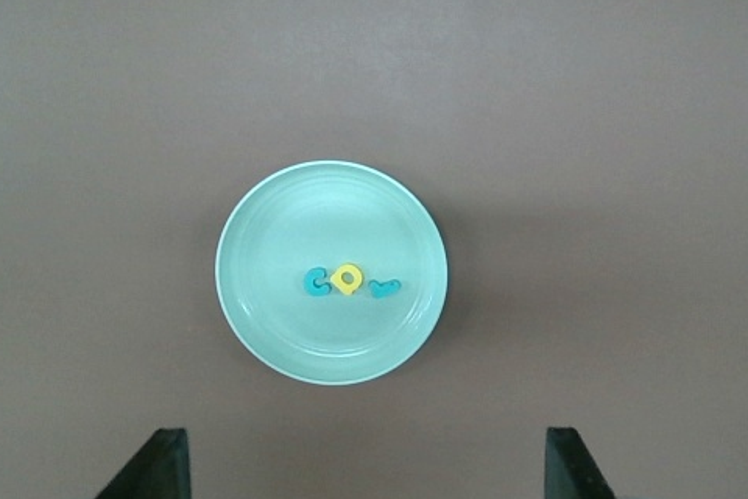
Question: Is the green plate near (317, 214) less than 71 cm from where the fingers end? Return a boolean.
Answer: true

